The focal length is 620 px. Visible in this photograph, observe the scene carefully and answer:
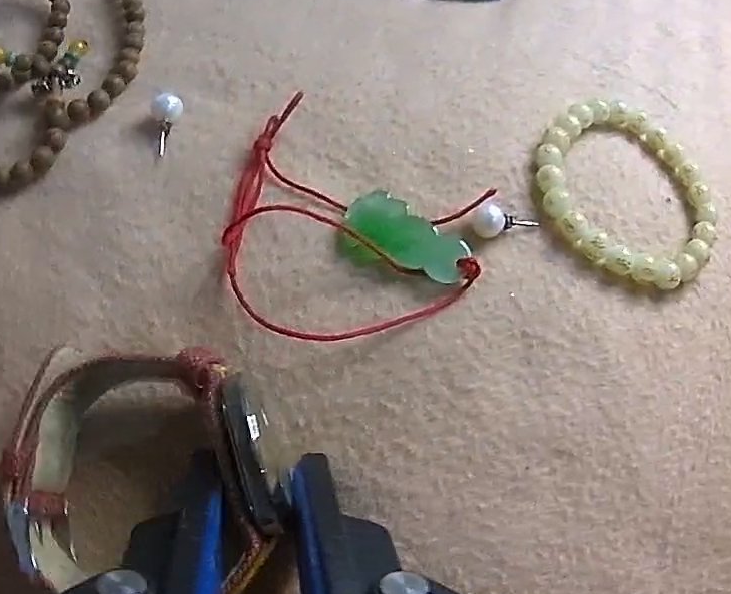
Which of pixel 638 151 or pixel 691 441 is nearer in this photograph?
pixel 691 441

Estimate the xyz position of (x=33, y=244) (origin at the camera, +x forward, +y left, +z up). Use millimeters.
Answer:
(141, 85, 14)

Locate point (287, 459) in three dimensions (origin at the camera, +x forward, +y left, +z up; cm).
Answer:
(12.7, 1.6, -3.4)

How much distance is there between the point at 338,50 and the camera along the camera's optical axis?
0.583ft

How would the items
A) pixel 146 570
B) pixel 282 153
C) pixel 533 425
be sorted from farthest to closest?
pixel 282 153 → pixel 533 425 → pixel 146 570

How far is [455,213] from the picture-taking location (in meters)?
0.16

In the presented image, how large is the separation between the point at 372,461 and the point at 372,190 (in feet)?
0.22

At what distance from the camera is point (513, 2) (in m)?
0.20

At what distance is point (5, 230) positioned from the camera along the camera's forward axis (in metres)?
0.14

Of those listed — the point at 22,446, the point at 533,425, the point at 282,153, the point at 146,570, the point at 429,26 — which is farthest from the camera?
the point at 429,26

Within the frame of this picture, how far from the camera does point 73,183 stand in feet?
0.49

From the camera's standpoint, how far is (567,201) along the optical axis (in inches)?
6.14

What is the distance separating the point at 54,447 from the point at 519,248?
0.393 feet

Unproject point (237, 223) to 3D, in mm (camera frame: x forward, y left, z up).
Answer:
(147, 31, 18)

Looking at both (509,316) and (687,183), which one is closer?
(509,316)

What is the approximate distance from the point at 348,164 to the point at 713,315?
0.360 feet

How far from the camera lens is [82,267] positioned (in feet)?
0.46

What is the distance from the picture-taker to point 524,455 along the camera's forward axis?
0.433 ft

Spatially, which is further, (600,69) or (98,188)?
(600,69)

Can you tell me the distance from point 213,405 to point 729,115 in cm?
20.0

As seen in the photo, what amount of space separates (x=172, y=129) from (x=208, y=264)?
0.04 m

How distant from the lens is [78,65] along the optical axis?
16.7 centimetres
